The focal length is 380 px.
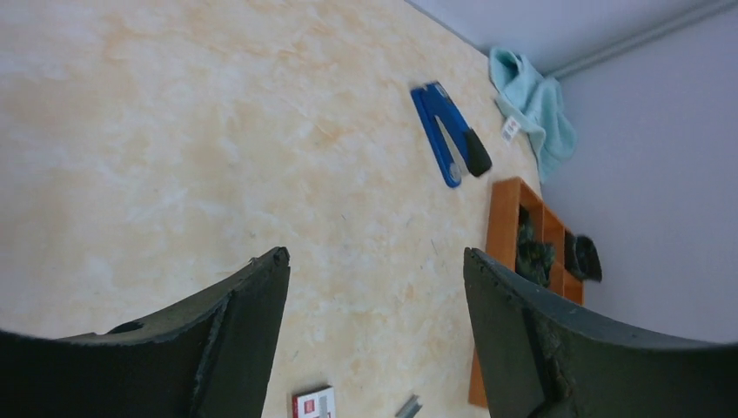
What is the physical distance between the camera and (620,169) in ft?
2.45

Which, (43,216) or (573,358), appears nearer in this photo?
(573,358)

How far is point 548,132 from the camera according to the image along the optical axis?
800mm

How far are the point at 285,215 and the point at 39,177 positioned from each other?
177 millimetres

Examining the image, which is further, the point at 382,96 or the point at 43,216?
the point at 382,96

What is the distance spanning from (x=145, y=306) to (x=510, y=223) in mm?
483

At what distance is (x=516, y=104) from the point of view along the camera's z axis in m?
0.74

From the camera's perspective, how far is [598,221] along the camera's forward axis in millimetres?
767

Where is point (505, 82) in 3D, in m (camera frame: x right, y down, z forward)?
(0.257, -0.251, 0.740)

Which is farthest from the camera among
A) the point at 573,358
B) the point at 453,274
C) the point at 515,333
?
the point at 453,274

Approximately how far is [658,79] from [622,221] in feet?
0.91

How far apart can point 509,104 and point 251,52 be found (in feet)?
1.64

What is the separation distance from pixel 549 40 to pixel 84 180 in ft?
2.61

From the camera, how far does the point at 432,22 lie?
1.990ft

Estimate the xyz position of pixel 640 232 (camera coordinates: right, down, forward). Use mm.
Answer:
(509, 46, 712)

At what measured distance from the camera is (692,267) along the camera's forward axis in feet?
2.14

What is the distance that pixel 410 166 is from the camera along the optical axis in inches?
19.52

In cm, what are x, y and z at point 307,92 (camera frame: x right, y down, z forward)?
(-7.2, -12.4, 40.2)

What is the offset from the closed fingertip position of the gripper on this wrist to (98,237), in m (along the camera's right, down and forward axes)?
(-0.189, 0.000, 0.104)

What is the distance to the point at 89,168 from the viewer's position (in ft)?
0.84

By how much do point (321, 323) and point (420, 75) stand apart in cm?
38.3

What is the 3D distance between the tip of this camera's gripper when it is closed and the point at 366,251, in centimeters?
26.8

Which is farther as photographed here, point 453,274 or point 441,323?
point 453,274

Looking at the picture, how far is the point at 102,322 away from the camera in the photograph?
0.25 m

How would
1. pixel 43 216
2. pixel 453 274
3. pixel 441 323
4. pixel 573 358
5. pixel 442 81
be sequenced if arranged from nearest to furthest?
pixel 573 358
pixel 43 216
pixel 441 323
pixel 453 274
pixel 442 81

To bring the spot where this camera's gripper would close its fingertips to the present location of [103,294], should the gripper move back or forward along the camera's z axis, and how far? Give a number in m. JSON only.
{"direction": "forward", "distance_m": 0.100}

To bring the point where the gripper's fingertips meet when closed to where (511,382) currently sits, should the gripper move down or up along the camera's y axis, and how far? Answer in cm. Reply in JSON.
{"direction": "down", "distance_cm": 2.6}
